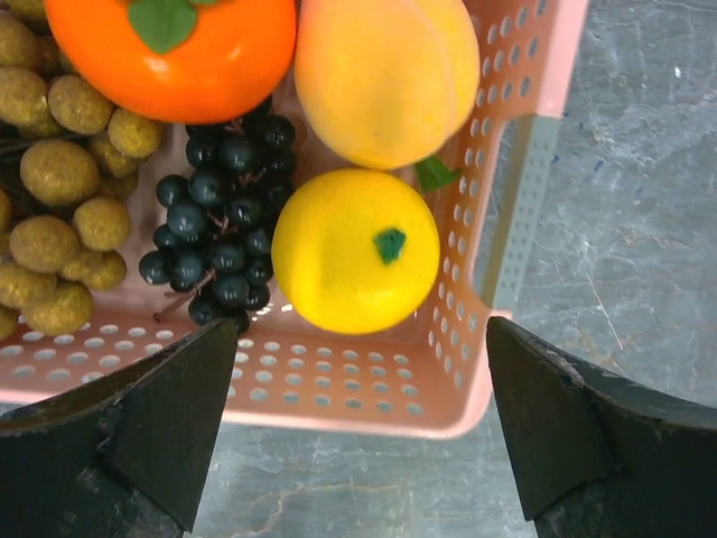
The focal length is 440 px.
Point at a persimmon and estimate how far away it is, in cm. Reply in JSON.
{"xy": [207, 77], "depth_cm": 15.8}
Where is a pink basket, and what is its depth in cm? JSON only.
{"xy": [415, 380], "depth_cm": 23.2}
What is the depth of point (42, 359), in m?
0.202
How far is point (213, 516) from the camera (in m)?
0.300
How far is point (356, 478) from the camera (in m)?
0.300
